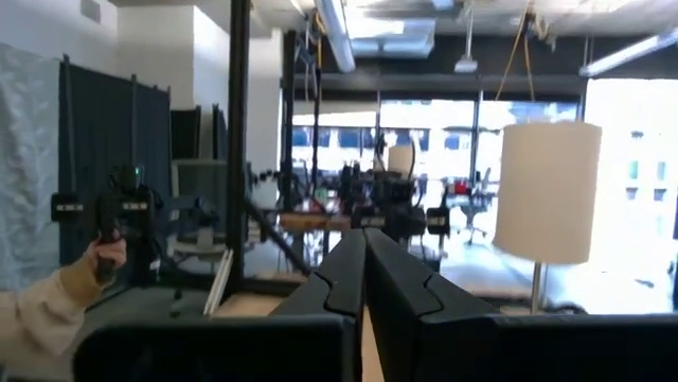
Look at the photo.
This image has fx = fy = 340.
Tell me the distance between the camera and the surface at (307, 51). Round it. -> Approx. 14 ft.
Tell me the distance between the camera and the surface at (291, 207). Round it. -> Approx. 7 ft.
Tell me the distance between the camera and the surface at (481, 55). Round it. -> Approx. 14 ft.
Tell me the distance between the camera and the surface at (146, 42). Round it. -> Approx. 11 ft.
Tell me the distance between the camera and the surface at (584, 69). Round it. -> Approx. 13 ft.
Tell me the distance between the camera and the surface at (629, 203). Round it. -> Approx. 13 ft.
